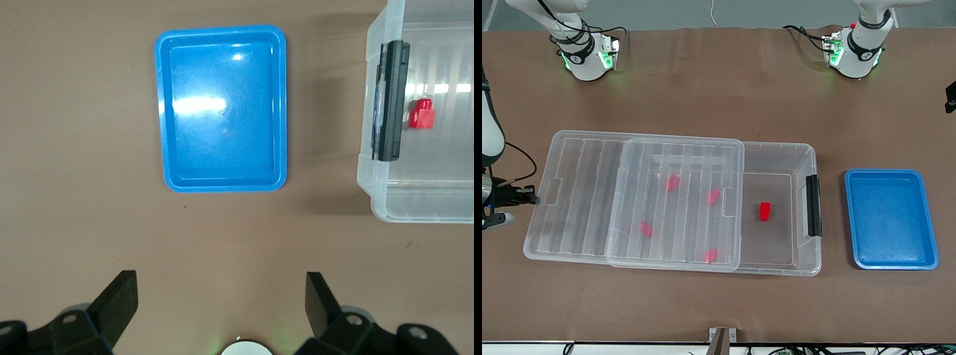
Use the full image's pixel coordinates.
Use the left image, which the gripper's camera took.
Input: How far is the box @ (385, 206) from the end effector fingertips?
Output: 39.3 cm
